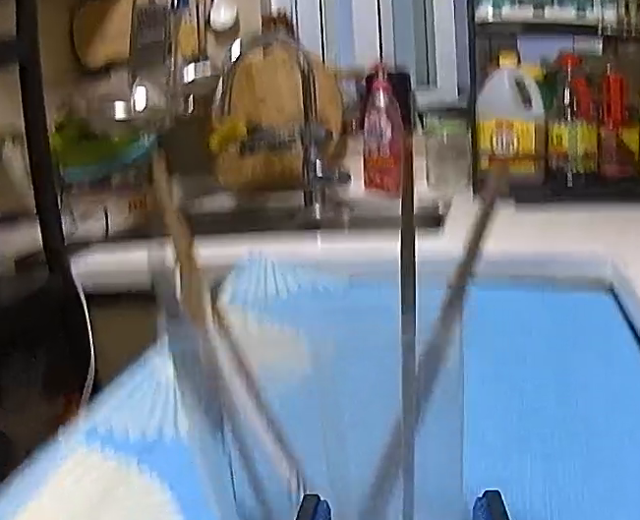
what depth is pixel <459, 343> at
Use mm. Approx. 271 millimetres
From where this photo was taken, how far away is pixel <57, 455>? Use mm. Approx. 441 millimetres
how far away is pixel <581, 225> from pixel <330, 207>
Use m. Approx. 0.534 metres
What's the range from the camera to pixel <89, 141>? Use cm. Approx. 124.8 centimetres
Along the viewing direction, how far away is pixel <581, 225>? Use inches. Approx. 34.7 inches
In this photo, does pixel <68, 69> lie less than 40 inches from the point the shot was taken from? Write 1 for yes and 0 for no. 0
